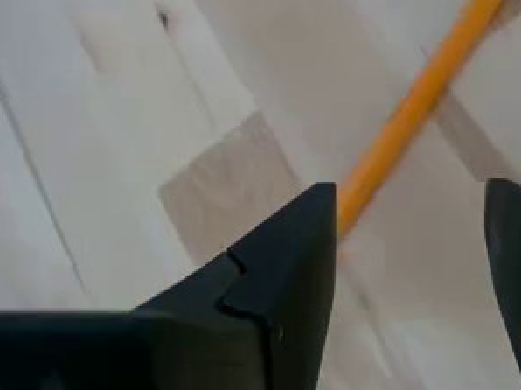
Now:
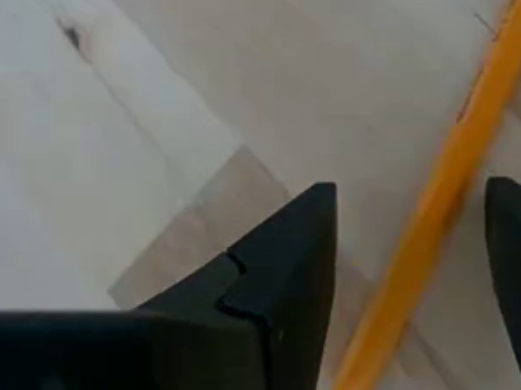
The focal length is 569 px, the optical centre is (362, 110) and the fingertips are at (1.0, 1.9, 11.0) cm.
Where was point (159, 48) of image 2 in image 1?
[217, 37]
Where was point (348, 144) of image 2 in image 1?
[325, 121]
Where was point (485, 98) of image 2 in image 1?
[415, 106]
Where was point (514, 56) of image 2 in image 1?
[437, 82]
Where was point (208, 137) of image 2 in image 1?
[237, 101]
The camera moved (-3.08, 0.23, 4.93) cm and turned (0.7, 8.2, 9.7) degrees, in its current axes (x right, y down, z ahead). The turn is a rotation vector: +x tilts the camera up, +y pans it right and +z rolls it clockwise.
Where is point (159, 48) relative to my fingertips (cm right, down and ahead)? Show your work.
In image 1: (217, 37)
Lens distortion: small
Without the rotation = (217, 37) rotated by (-0.7, -8.2, -9.7) degrees = (117, 74)
Disparity in x = 117 - 159 = -42 px
Pixels from centre = 117 - 362 = -245 px
Depth = (focal length * move right - pixels from centre * move ahead) / disparity = (569 * (-3.08) - (-245) * 4.93) / (-42) = (-1752.52 - (-1207.85)) / (-42) = -544.67 / (-42) = 13.0 cm
Right of the camera = (x - centre x) * depth / focal length = (159 - 362) * 13.0 / 569 = -4.6 cm
Down from the camera = (y - centre y) * depth / focal length = (48 - 110) * 13.0 / 569 = -1.4 cm
Offset = (right, down, depth) - fingertips = (-4.6, -1.4, 13.0) - (1.0, 1.9, 11.0) = (-5.6, -3.3, 2.0) cm
Between the fingers? no
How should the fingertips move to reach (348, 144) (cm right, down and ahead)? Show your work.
In image 1: (325, 121)
Lens distortion: small
Without the rotation = (325, 121) rotated by (-0.7, -8.2, -9.7) degrees = (245, 141)
Disparity in x = 245 - 348 = -103 px
Pixels from centre = 245 - 362 = -117 px
Depth = (focal length * move right - pixels from centre * move ahead) / disparity = (569 * (-3.08) - (-117) * 4.93) / (-103) = (-1752.52 - (-576.81)) / (-103) = -1175.71 / (-103) = 11.4 cm
Right of the camera = (x - centre x) * depth / focal length = (348 - 362) * 11.4 / 569 = -0.3 cm
Down from the camera = (y - centre y) * depth / focal length = (144 - 110) * 11.4 / 569 = 0.7 cm
Offset = (right, down, depth) - fingertips = (-0.3, 0.7, 11.4) - (1.0, 1.9, 11.0) = (-1.3, -1.2, 0.4) cm
Between the fingers? maybe
